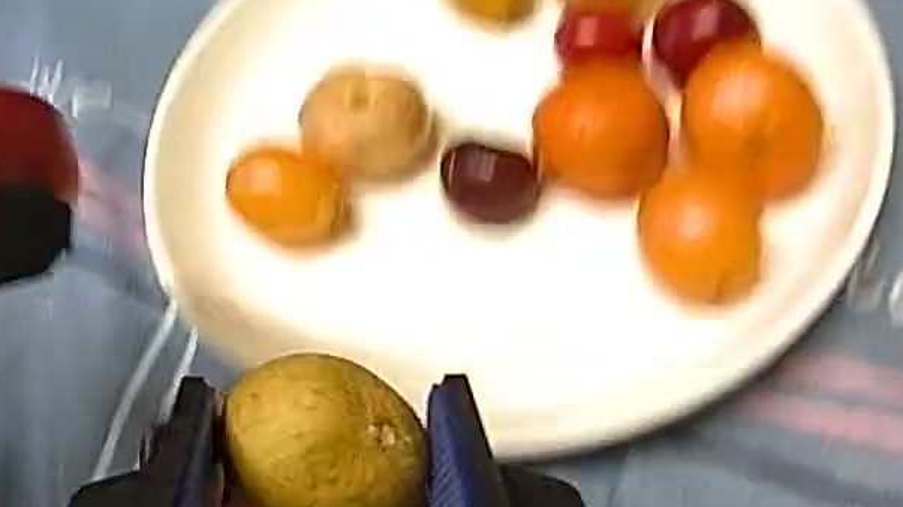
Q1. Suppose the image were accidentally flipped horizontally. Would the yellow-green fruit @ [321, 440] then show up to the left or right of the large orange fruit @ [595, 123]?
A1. Right

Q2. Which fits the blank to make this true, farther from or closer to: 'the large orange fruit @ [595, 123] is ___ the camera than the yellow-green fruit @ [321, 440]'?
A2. Farther from

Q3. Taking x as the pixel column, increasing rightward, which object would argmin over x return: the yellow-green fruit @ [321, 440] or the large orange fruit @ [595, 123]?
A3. The yellow-green fruit

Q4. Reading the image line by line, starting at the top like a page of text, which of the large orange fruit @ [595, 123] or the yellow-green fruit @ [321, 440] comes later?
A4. The yellow-green fruit

